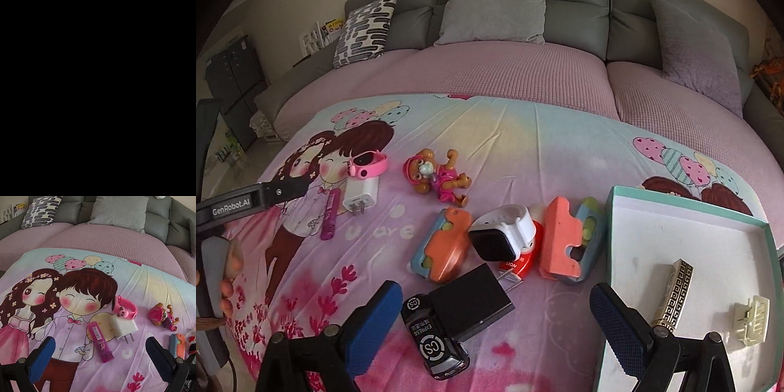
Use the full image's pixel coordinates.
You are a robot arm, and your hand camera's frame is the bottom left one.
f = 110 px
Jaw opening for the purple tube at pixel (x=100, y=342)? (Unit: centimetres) Measured across, the purple tube at pixel (x=100, y=342) comes to 1.9 cm.
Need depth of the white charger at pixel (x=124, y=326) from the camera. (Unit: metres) The estimated depth of the white charger at pixel (x=124, y=326) from the camera is 0.185 m.
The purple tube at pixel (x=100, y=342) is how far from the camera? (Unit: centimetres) The distance between the lens and the purple tube at pixel (x=100, y=342) is 18.0 cm.
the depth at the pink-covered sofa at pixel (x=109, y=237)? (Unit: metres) The range from the camera to the pink-covered sofa at pixel (x=109, y=237) is 0.457 m.
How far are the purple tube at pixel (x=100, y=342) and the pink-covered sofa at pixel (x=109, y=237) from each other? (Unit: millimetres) The pink-covered sofa at pixel (x=109, y=237) lies at a distance from the purple tube at pixel (x=100, y=342) of about 495 mm.
